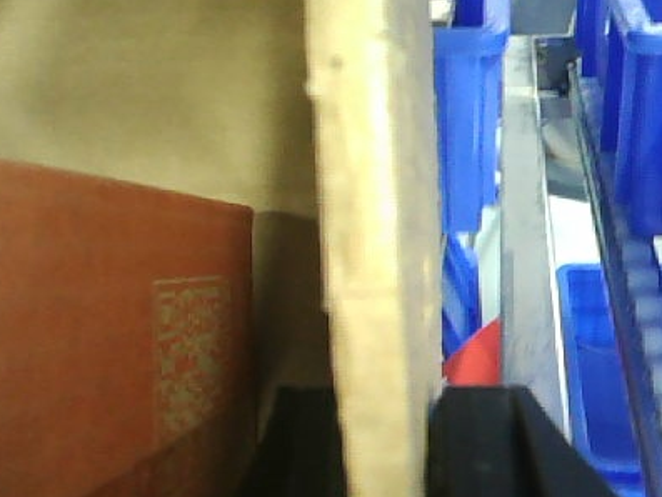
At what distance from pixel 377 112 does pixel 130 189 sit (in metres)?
0.096

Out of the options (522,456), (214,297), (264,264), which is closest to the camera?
(522,456)

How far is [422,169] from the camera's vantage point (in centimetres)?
9.1

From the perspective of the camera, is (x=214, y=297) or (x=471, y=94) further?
(x=471, y=94)

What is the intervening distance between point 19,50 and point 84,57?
0.074ft

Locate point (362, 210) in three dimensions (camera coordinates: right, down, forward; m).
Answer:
(0.003, -0.003, 0.072)

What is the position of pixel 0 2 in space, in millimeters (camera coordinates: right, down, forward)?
(-108, -81, 282)

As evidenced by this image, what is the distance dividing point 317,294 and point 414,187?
7.49 inches

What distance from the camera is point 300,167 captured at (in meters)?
0.277

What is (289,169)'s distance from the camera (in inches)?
10.95

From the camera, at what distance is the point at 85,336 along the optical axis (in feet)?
0.461

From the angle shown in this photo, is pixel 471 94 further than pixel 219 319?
Yes

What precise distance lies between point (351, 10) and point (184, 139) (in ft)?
0.721

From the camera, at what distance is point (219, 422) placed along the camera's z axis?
21.2cm

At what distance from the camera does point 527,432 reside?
0.099 metres

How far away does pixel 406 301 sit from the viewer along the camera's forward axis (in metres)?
0.076

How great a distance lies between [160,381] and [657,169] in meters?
0.525

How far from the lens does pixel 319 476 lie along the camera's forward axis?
3.72 inches

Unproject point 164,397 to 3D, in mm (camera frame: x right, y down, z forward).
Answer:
(-34, 31, 175)

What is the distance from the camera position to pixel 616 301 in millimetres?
595

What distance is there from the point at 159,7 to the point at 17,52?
0.178ft

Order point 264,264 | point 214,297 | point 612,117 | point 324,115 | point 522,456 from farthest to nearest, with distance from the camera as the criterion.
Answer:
point 612,117 > point 264,264 > point 214,297 > point 522,456 > point 324,115

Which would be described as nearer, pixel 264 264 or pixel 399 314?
pixel 399 314
